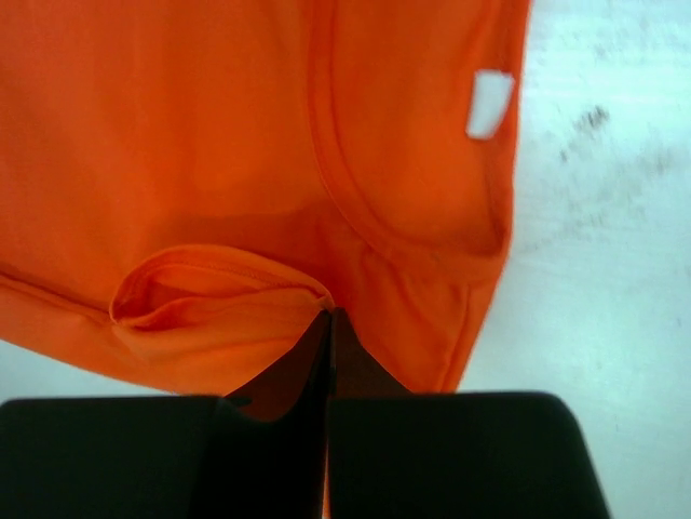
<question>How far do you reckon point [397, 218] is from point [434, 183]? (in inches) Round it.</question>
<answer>1 in.</answer>
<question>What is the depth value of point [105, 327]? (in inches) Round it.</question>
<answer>10 in.</answer>
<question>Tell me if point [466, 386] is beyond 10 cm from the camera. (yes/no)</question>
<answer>Yes.</answer>
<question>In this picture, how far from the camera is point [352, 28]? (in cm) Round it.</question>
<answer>19 cm.</answer>
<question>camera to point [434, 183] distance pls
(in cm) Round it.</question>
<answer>19 cm.</answer>
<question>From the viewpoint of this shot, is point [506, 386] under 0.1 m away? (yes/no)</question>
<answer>No.</answer>
